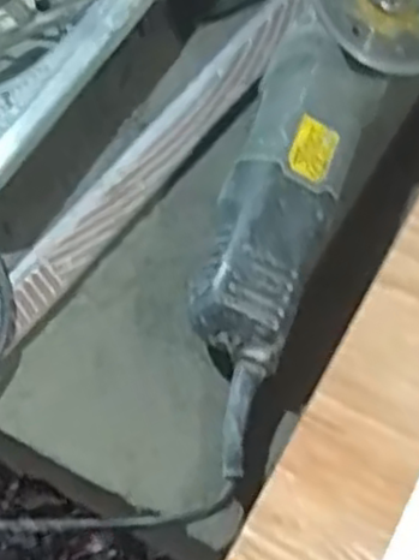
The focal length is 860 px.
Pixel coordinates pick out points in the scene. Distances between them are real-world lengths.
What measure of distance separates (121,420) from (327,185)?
0.174 m

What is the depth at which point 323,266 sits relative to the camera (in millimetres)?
530

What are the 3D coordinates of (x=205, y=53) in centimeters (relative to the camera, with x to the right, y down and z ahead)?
(-0.3, -15.6, 58.8)

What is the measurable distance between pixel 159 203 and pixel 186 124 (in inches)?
2.30

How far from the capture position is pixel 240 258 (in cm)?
44.9

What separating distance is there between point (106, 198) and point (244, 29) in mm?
170

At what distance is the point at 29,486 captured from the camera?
1.340m

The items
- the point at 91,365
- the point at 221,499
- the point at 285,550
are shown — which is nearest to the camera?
the point at 285,550

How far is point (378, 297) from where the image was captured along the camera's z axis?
0.451 m

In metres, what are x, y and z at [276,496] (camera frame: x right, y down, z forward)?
(0.031, 0.100, 0.399)

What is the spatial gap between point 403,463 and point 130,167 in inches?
9.64

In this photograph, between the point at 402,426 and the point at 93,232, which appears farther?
the point at 93,232

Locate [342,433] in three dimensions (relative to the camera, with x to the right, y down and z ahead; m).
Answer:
(0.064, 0.074, 0.418)

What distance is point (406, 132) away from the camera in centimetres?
57.6

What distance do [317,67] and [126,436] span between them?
0.235 meters

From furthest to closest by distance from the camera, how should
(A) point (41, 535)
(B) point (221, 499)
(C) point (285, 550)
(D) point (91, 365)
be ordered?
1. (A) point (41, 535)
2. (D) point (91, 365)
3. (B) point (221, 499)
4. (C) point (285, 550)

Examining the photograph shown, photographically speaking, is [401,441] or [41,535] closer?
[401,441]

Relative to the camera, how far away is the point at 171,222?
536 mm

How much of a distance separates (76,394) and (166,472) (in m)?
0.068

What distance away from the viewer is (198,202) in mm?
543

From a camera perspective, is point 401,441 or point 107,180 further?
point 107,180

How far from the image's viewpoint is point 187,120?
555mm

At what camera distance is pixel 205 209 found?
543 mm
